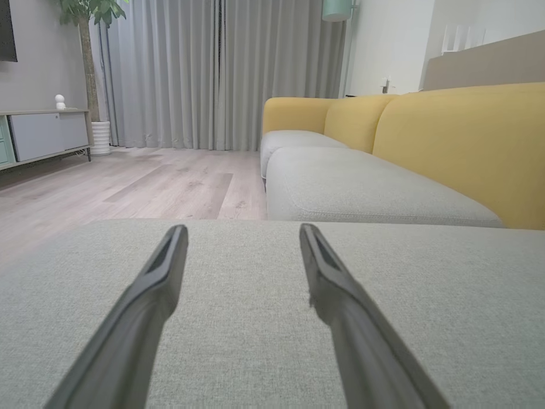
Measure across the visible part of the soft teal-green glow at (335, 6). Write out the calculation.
Real size ~ 27.8 cm
Edge pixels: (322, 6), (351, 6)
Apparent size = 351 - 322 = 29 px
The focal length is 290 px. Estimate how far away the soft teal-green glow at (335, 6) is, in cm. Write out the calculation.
Distance = focal length * real size / apparent size = 290 * 27.8 / 29 = 278.0 cm
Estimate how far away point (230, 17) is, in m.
3.37
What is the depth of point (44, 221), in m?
1.44
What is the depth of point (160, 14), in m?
3.40
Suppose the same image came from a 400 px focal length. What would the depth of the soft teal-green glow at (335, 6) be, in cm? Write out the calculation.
Distance = focal length * real size / apparent size = 400 * 27.8 / 29 = 383.4 cm
